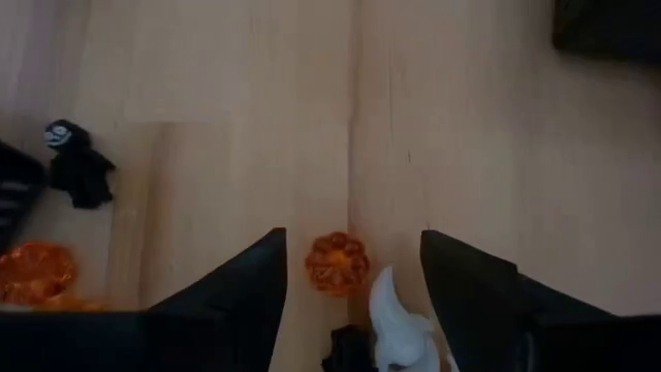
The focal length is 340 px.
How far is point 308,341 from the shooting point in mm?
122

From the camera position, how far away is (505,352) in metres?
0.07

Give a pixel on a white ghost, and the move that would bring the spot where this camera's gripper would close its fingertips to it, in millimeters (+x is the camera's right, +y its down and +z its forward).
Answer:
(398,326), offset (13, 29, 8)

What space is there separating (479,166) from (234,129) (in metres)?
0.10

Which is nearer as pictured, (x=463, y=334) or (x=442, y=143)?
(x=463, y=334)

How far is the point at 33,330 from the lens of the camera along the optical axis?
3.4cm

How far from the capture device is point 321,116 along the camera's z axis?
13.6 cm

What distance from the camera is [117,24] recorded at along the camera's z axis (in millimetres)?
144

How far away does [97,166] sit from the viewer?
0.13 meters

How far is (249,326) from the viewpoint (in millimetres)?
66

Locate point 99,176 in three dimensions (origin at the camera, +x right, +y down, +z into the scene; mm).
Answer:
(-89, -5, 126)

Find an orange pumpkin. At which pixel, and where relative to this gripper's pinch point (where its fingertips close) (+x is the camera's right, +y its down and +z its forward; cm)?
(338, 262), offset (-0.8, 0.8, 1.4)

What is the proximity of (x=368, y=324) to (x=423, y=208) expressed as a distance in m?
0.05

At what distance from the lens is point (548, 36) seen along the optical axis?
0.14 m

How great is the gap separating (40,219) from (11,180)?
20mm

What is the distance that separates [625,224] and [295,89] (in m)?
0.14

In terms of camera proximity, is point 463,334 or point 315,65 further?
point 315,65

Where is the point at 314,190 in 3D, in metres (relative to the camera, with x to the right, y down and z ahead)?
(-0.007, 0.001, 0.131)
